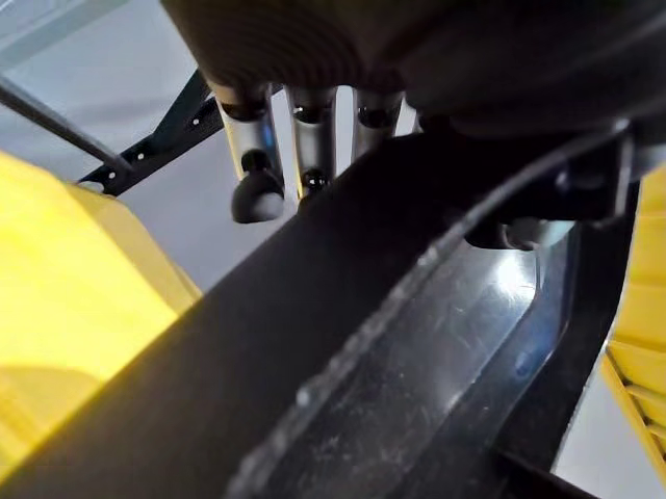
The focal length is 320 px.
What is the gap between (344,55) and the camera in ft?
0.198

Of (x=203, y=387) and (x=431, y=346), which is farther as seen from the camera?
(x=431, y=346)

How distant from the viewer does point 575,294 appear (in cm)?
17.4

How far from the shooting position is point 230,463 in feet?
0.141

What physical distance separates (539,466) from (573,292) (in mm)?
91

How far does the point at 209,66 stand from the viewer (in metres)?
0.074

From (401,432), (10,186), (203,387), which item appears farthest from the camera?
(10,186)

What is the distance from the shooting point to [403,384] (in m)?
0.126

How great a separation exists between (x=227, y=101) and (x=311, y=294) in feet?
0.236

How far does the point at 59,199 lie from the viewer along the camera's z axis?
1.058ft

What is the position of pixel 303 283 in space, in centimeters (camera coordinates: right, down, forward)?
(-0.7, 0.3, 6.1)

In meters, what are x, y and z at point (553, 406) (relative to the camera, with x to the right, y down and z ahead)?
(0.094, 0.061, 0.144)

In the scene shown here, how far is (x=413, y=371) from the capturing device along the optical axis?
0.128 metres

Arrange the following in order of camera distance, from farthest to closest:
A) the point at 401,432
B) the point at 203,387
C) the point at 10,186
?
the point at 10,186 → the point at 401,432 → the point at 203,387

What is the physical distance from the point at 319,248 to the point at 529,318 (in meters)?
0.143

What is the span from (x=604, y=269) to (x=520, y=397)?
0.082 meters

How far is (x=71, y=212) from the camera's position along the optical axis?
328mm

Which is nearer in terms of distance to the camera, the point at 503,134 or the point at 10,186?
the point at 503,134

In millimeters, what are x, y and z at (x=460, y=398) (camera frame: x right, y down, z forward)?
(51, 56, 139)

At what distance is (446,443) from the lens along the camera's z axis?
134 mm

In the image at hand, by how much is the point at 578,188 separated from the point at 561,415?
4.59 inches

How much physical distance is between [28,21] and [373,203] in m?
1.097

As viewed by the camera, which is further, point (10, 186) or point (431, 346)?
point (10, 186)
